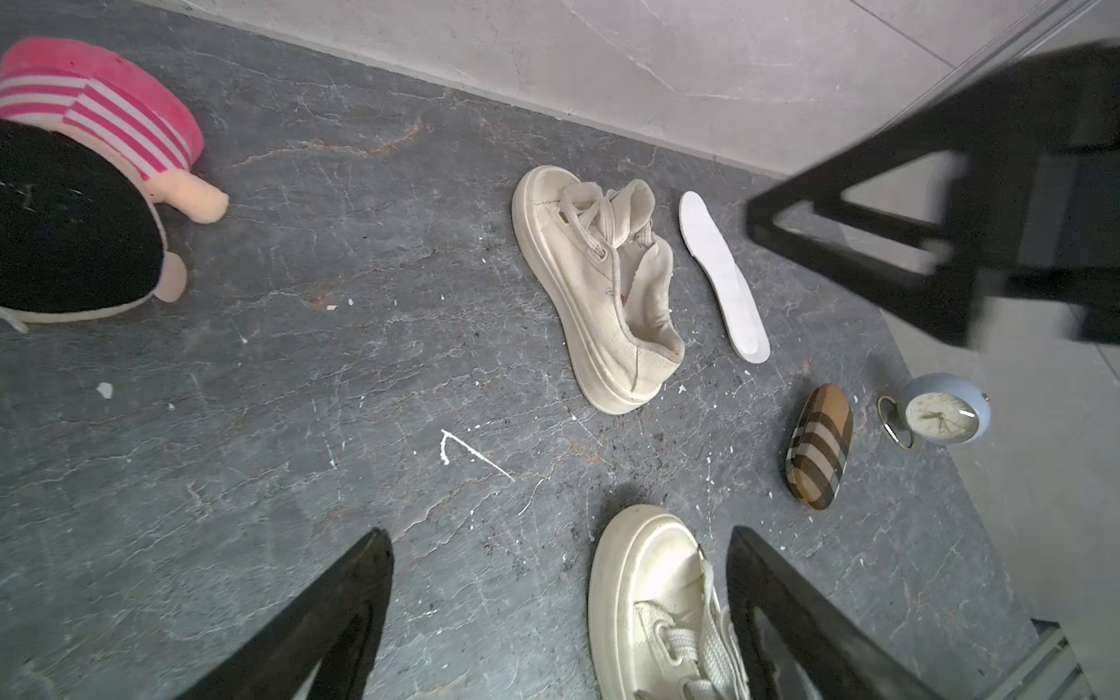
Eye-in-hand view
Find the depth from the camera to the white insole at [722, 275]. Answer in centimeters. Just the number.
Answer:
52.3
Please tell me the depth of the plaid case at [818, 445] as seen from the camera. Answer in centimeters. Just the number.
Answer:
42.8
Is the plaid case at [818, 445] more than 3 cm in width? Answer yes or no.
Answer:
yes
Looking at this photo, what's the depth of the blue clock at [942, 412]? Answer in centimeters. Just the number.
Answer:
51.7
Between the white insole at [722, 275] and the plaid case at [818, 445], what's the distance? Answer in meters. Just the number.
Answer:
0.221
